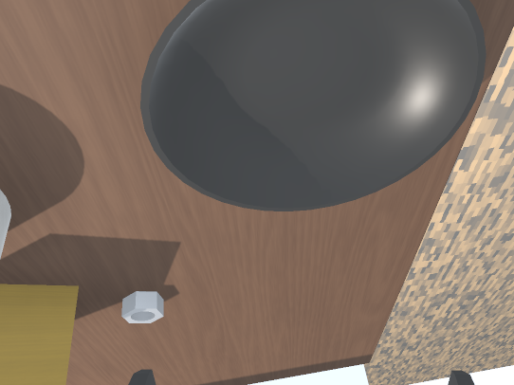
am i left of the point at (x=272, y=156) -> no
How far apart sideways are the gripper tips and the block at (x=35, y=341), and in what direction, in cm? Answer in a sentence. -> The left/right displacement of the block at (x=35, y=341) relative to the tool tip is 16.5 centimeters to the left.
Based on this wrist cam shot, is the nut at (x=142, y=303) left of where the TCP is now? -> yes
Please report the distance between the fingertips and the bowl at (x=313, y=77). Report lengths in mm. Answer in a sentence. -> From the fingertips, the distance to the bowl at (x=313, y=77) comes to 141 millimeters.
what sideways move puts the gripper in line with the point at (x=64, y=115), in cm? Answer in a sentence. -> Taken left-right from the claw, the point at (x=64, y=115) is located 10.5 centimeters to the left.
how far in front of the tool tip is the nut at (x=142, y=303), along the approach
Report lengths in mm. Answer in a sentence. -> The remaining forward travel before the fingers are even with the nut at (x=142, y=303) is 177 millimeters.
